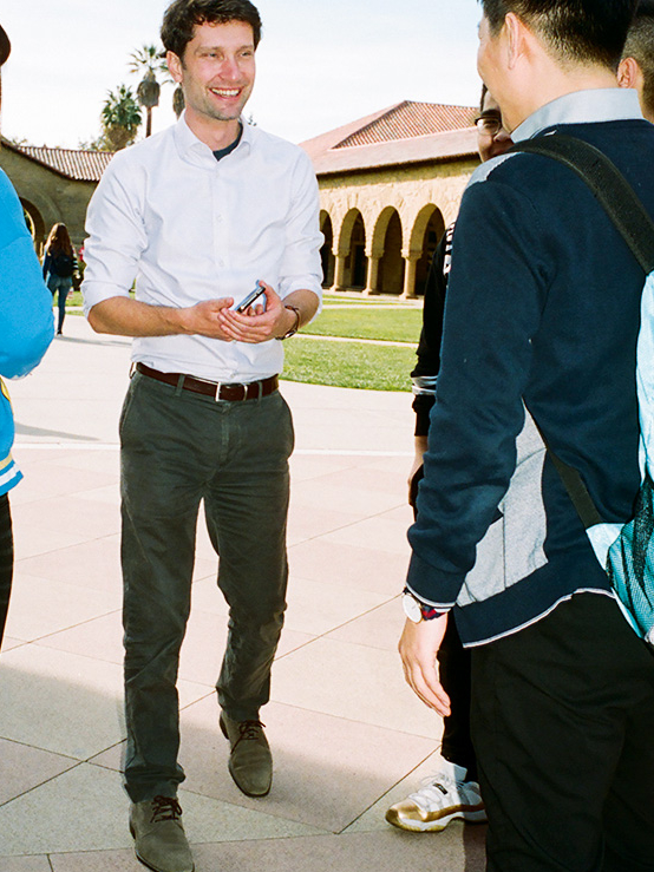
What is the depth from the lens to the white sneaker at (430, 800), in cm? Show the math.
Edge pixels: (386, 813), (486, 813)
Physical size across the line of sight ≈ 32.2 cm
Size in the image = 486 − 386 = 100 px
Focal length ≈ 1090 px
Distance = focal length × physical size / size in the image = 1090 × 32.2 / 100 = 351.0 cm
